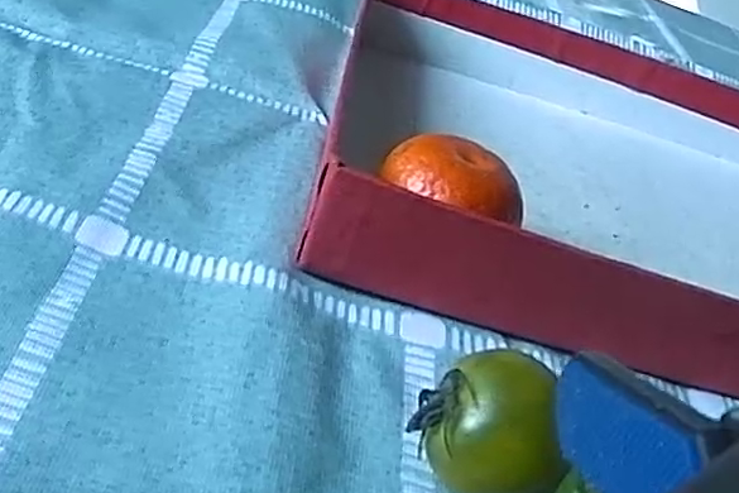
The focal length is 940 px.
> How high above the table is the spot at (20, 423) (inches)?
approximately 0.0 inches
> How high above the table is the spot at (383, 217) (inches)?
approximately 1.0 inches
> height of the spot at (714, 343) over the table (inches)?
approximately 0.7 inches
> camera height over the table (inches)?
approximately 5.7 inches
